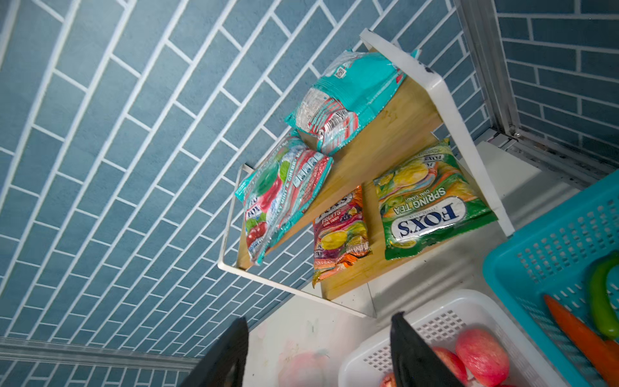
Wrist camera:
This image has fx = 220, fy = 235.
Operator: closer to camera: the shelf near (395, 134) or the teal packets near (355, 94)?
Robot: The nearer one is the shelf.
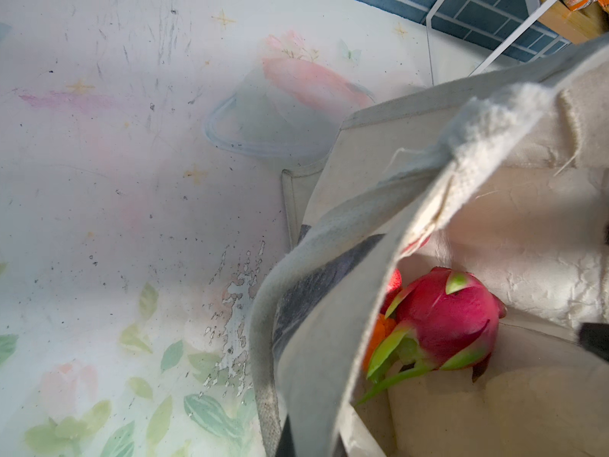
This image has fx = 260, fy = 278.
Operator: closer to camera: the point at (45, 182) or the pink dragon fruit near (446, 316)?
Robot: The nearer one is the pink dragon fruit near (446, 316).
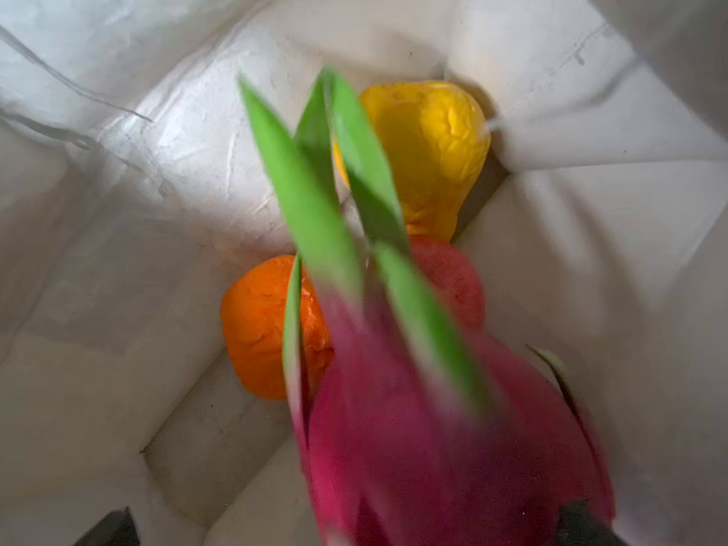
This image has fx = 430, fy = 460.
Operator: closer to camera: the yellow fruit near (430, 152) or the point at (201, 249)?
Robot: The nearer one is the yellow fruit near (430, 152).
